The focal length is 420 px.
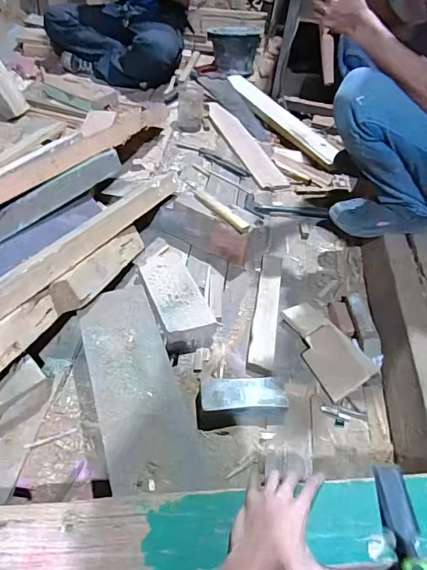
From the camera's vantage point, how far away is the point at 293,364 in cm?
90.7

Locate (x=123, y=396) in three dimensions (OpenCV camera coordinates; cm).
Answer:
(-15.6, 19.5, 72.8)

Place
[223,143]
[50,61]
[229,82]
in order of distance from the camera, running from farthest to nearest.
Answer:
[50,61] > [229,82] > [223,143]

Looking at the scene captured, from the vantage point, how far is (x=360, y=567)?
1.612ft

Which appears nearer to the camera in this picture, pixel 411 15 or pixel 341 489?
pixel 341 489

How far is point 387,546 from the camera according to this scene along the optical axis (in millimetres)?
504

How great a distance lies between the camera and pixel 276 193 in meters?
1.436

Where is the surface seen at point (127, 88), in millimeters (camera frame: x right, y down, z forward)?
(-418, -957, 2031)

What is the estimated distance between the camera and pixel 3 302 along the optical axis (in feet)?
2.414

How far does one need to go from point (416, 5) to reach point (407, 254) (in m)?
0.605

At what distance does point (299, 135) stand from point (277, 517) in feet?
5.025

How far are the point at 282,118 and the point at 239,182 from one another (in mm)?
531

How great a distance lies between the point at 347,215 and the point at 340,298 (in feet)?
0.719

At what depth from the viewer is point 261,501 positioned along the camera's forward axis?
519 mm

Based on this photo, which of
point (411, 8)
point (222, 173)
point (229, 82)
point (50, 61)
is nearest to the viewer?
point (411, 8)

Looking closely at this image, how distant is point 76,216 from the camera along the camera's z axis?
1.022 m

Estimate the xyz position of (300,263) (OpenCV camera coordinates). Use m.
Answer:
(0.244, -0.062, 1.175)

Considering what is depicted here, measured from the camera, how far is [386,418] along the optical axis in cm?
82.6

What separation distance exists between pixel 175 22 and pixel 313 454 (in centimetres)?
213.3

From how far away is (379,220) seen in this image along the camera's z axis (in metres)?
1.074

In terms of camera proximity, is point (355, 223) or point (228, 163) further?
point (228, 163)

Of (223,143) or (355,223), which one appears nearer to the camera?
(355,223)

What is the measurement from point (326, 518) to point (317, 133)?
1.515 m
